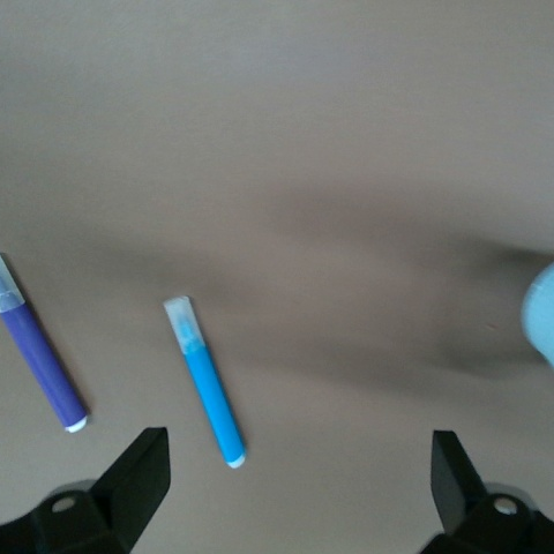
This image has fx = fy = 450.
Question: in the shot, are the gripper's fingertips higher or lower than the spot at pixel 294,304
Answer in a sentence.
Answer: The gripper's fingertips are lower in the shot.

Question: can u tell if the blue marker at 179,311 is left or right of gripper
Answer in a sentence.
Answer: To center on the blue marker at 179,311, the arm must translate left.

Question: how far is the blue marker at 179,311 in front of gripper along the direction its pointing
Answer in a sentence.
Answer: Along where the gripper points, the separation between its tips and the blue marker at 179,311 is 124 mm.

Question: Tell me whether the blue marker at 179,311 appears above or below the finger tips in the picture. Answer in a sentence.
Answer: In the picture, the blue marker at 179,311 is above the finger tips.

